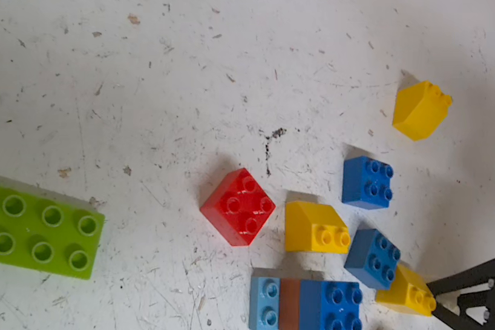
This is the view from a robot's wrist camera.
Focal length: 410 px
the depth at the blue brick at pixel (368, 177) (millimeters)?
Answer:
About 297 mm.
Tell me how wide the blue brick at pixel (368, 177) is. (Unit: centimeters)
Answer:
About 3.7 cm.
